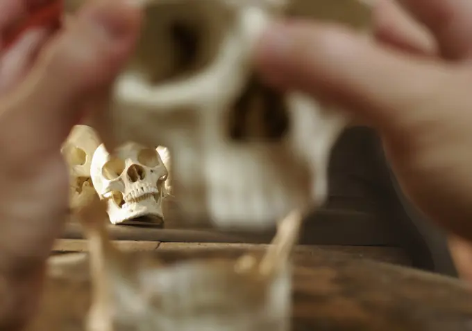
Q1. With the gripper opened to 0.07 m, will the second small skull at (130, 181) fit between the fingers? True or false?
A1. False

Q2. Need depth of the second small skull at (130, 181) from the camera. Answer in m. No need to be exact. Just the number.
A2. 1.7

